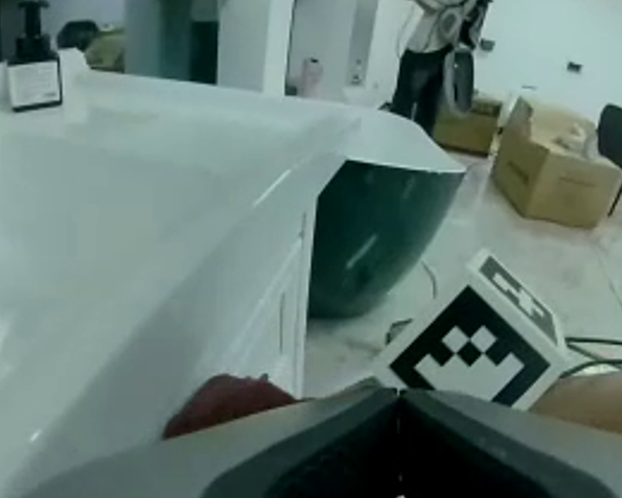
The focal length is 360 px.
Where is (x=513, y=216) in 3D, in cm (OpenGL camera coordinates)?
(128.6, 19.7, -206.6)

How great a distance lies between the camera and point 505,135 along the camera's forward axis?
243.8cm

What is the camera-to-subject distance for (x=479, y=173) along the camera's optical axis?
2.625 m

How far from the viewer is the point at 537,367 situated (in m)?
0.133

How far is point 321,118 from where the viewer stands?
40.8 centimetres

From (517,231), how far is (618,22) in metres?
3.565

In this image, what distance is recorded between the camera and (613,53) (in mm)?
3012

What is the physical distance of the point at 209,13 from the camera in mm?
1501

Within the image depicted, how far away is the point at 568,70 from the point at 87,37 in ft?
17.028

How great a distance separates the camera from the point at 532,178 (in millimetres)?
1986

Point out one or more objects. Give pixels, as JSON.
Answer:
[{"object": "cloth", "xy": [238, 398]}]

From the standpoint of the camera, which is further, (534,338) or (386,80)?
(386,80)

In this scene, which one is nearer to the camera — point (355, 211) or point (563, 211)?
point (355, 211)

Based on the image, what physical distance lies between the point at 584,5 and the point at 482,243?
3.702m

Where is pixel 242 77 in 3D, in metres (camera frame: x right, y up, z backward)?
(-0.278, 0.646, -1.312)

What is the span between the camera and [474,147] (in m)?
3.019

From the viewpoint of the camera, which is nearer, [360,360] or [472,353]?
[472,353]

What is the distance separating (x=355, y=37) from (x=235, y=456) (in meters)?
3.182
